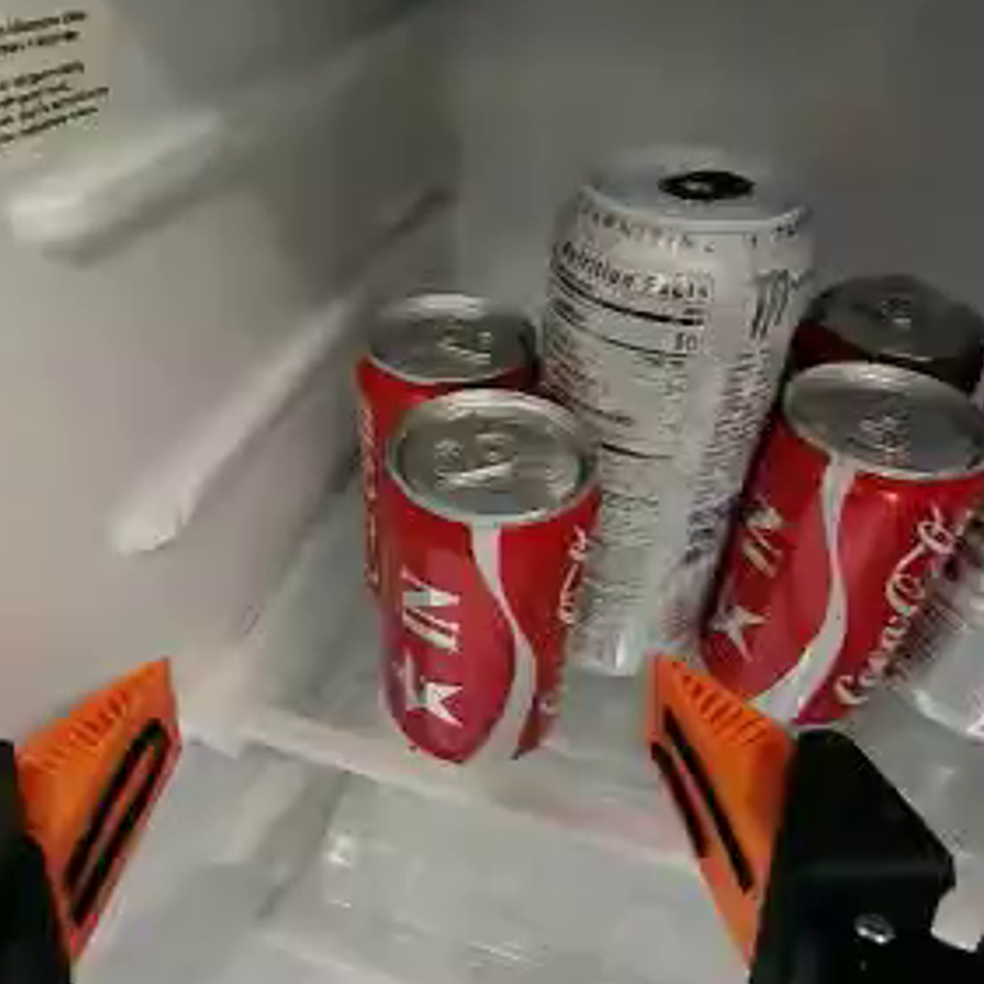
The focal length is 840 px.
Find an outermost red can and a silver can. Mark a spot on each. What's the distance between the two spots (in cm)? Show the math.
Outermost red can: pixel (492, 474), depth: about 20.5 cm
Silver can: pixel (677, 257), depth: about 19.5 cm
Offset in the image plane: about 6.6 cm
Depth offset = 20.5 - 19.5 = 1.0 cm
Total distance = sqrt(offset in the image plane^2 + depth offset^2) = sqrt(6.6^2 + 1.0^2) = 6.7 cm
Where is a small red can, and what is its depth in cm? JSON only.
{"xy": [873, 467], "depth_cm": 20.9}
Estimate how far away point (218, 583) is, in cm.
27.1
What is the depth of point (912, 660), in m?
0.262
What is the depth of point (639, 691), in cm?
26.5
